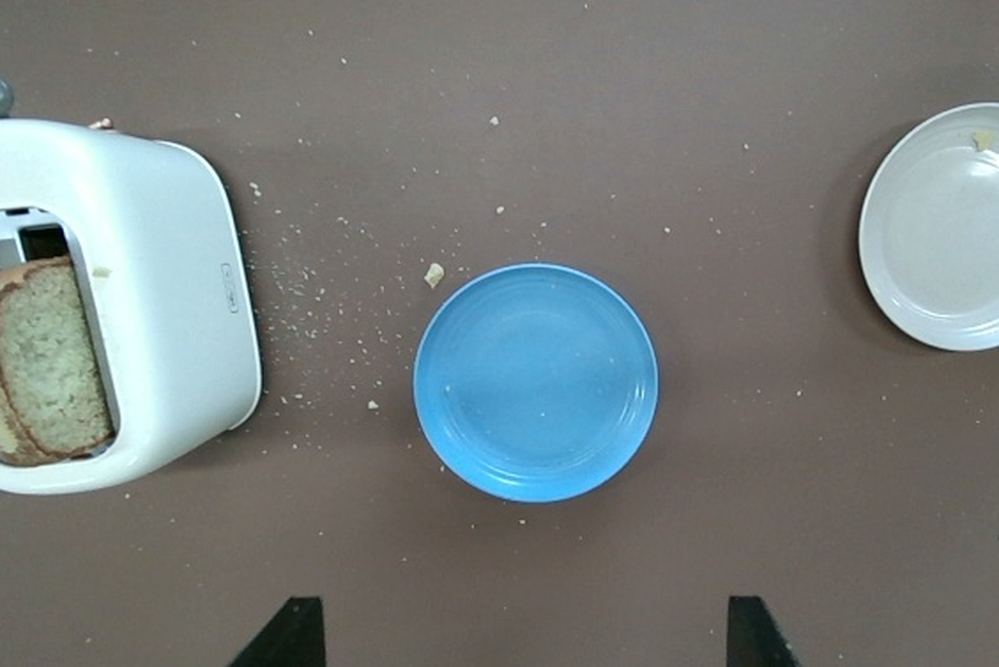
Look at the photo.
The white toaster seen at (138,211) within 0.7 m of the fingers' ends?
yes
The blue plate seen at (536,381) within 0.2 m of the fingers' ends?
no
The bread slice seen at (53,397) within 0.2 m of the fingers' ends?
no
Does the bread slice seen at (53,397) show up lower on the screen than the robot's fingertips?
no
